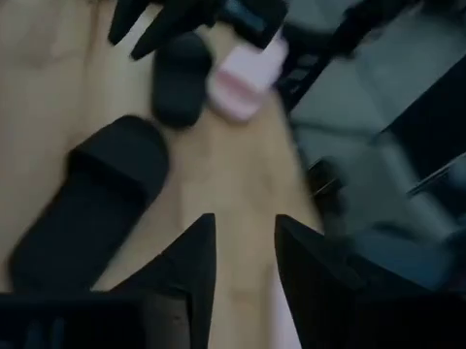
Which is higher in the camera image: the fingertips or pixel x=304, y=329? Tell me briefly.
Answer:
The fingertips are higher in the camera image.
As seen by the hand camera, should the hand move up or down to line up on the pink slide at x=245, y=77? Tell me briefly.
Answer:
Needs to go up.
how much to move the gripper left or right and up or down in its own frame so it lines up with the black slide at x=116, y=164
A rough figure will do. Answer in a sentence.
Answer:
Move the gripper 0.12 m to the left and 0.04 m down.
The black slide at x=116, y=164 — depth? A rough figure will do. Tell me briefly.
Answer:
Roughly 0.33 m.
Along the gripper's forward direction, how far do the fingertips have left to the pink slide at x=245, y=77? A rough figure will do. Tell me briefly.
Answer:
Looks like 0.44 m.
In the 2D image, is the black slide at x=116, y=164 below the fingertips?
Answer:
No.
